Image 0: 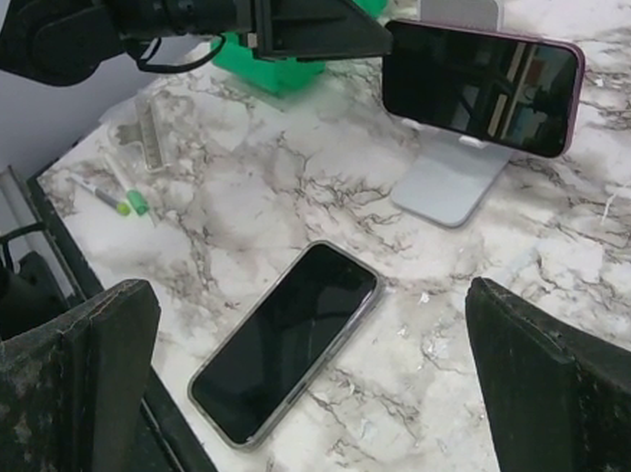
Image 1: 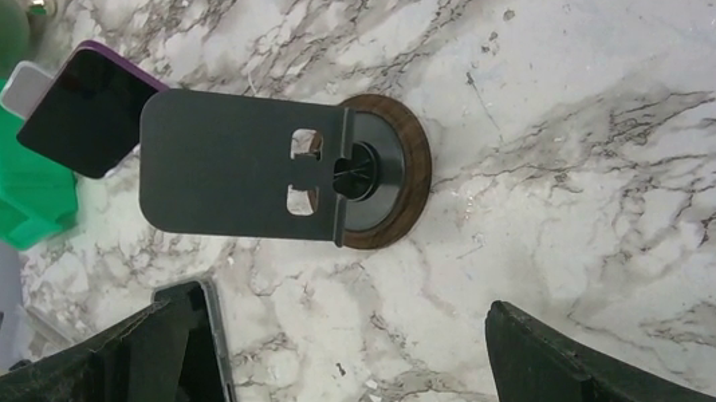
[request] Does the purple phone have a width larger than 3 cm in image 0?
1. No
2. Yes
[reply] 2
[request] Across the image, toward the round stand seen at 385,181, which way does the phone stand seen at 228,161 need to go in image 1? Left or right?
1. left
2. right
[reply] 2
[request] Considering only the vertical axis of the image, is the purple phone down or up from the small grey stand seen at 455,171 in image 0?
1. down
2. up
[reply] 2
